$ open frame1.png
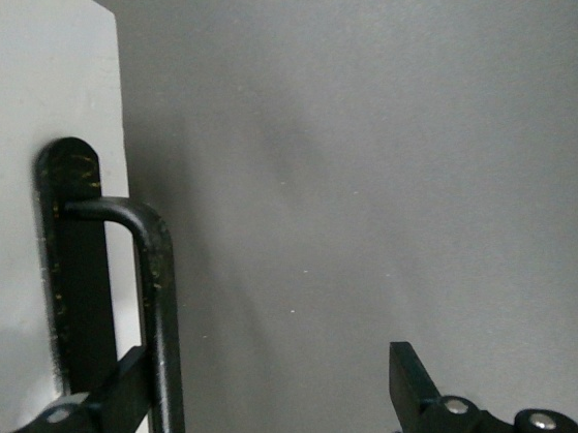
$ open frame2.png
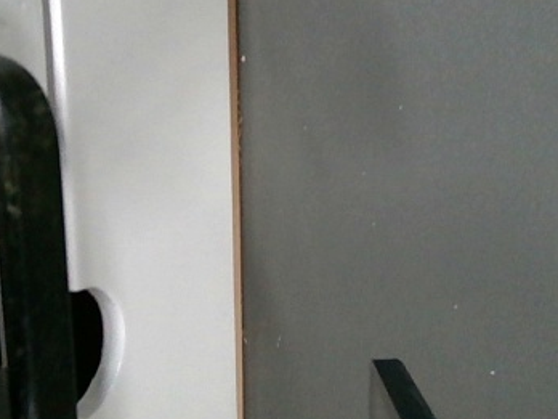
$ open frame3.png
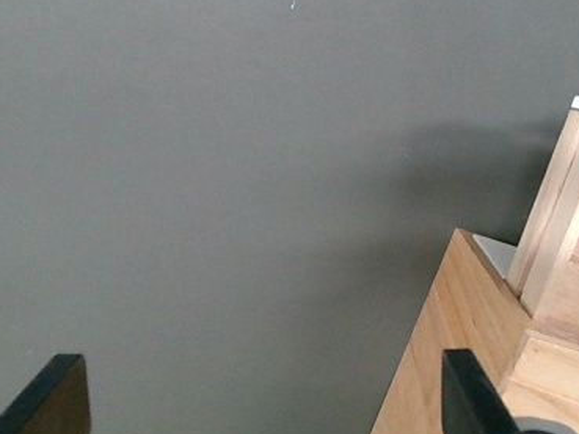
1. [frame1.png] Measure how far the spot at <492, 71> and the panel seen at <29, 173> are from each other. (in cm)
~25.7 centimeters
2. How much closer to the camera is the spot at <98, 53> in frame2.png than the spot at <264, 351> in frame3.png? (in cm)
45.0 centimeters
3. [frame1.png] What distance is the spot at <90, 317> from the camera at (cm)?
~15.2 centimeters
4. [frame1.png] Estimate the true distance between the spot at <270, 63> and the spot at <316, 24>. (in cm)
~4.0 centimeters
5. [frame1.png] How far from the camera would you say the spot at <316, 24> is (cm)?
~26.4 centimeters
